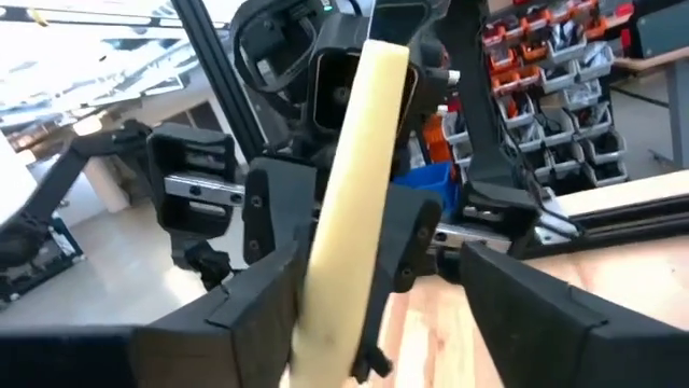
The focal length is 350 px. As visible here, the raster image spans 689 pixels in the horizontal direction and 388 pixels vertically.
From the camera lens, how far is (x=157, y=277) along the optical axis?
11.826 feet

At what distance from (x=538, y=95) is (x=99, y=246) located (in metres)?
5.976

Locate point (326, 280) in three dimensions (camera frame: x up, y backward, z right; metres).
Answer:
(-0.023, -0.094, -0.005)

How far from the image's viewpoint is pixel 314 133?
0.559 ft

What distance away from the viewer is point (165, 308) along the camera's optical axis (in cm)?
289.4

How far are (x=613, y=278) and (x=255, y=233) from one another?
0.474 meters

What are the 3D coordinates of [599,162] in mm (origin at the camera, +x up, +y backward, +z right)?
(184, -1863, 1372)

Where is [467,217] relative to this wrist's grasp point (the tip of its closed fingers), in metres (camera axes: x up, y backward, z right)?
(0.008, -0.064, 0.050)

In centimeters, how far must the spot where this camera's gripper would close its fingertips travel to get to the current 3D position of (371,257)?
1.5

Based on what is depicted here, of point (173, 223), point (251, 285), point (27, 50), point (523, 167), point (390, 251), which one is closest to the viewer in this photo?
point (251, 285)

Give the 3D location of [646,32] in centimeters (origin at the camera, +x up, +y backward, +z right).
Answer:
(75.3, -158.5, 138.5)

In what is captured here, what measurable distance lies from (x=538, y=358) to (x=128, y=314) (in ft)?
12.218

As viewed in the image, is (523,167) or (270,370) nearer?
(270,370)

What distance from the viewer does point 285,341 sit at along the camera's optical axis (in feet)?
0.286

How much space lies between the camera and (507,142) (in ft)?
1.621

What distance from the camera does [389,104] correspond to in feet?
0.330

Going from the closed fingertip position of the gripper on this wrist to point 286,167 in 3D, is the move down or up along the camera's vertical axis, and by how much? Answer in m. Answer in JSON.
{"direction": "up", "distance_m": 0.031}

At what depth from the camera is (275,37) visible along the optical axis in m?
0.202

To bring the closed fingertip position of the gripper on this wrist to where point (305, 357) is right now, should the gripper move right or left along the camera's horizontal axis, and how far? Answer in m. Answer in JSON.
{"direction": "left", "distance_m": 0.022}

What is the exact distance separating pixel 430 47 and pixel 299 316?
0.129 meters

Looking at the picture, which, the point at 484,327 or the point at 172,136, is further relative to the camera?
the point at 172,136

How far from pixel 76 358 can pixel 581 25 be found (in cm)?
218.4

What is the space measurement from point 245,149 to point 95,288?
15.307ft

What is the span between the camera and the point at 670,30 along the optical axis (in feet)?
5.101

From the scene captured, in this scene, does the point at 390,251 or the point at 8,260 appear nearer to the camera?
the point at 390,251

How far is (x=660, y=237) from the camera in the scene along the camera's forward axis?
1.512ft

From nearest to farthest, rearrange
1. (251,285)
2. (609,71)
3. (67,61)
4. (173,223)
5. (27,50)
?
(251,285), (173,223), (609,71), (27,50), (67,61)
